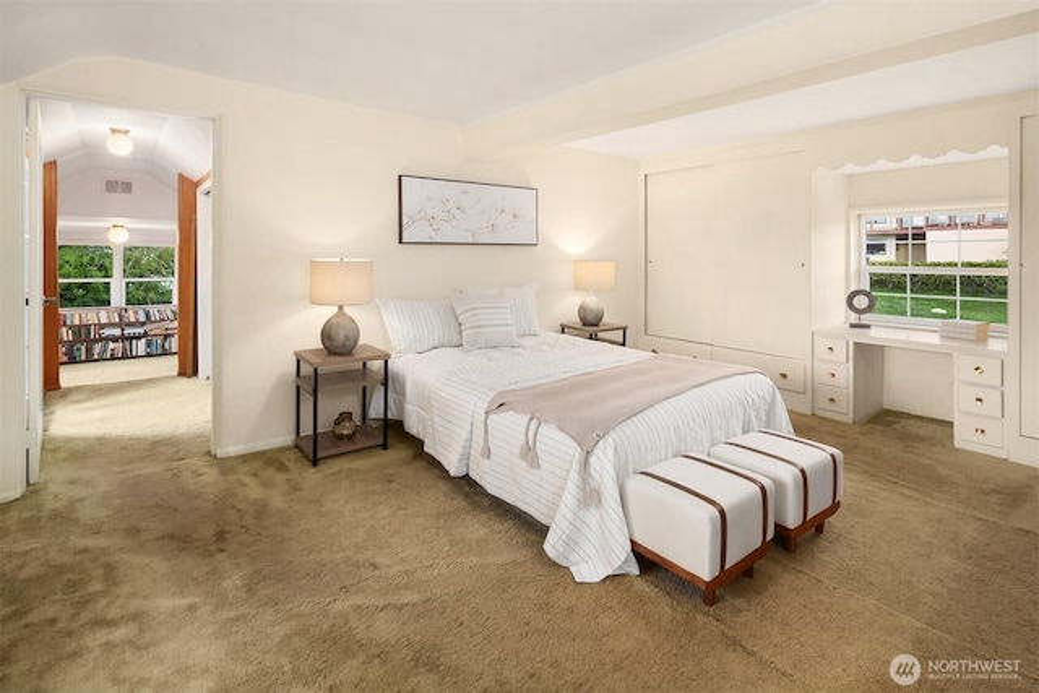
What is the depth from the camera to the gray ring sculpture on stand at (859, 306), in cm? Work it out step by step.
Opposite edges: (861, 288), (861, 328)
Physical size parallel to the image plane ≈ 33.6 cm
Size in the image = 328 − 288 = 40 px
Focal length ≈ 560 px
Distance from the camera = focal length × physical size / size in the image = 560 × 33.6 / 40 = 470.4 cm
